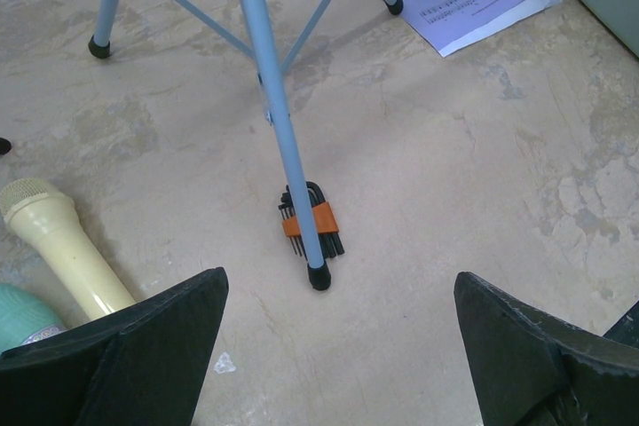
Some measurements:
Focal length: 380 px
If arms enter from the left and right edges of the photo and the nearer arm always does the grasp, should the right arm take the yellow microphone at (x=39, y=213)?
No
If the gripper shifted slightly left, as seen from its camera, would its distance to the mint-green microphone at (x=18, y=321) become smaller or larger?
Smaller
